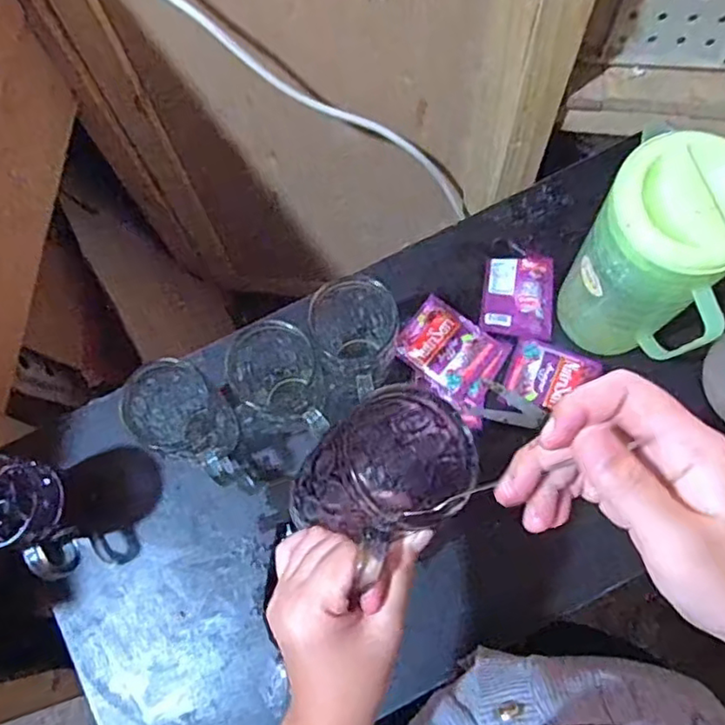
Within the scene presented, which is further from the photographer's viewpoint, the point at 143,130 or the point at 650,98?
the point at 143,130

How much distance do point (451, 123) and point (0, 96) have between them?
0.516 meters

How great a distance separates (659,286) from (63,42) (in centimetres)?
69.8

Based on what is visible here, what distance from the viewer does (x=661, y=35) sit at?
72.6cm

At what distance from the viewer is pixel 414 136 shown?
0.879 meters

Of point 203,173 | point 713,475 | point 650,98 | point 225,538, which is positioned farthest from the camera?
point 203,173

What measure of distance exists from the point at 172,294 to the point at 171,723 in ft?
2.603

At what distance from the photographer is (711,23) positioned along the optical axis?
705mm

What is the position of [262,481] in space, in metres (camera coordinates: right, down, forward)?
(-0.098, 0.121, 0.611)

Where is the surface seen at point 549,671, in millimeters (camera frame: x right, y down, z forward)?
(121, 202, 383)

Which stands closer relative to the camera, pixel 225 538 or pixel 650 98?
pixel 225 538

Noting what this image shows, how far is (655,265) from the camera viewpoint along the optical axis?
1.503 feet

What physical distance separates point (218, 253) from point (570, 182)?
27.45 inches

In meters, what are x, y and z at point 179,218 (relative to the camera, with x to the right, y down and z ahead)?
(-0.303, -0.229, 1.085)

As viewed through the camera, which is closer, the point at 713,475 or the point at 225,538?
the point at 713,475

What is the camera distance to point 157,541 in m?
0.596

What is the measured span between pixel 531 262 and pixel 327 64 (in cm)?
37.1

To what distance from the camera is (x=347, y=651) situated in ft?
1.007

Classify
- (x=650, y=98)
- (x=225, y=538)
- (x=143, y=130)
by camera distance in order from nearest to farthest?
(x=225, y=538) < (x=650, y=98) < (x=143, y=130)

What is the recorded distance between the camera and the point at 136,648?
0.561 m

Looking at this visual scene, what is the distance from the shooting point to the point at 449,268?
67.3cm

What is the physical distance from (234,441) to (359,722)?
1.121 feet

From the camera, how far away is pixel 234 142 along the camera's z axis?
0.932 metres
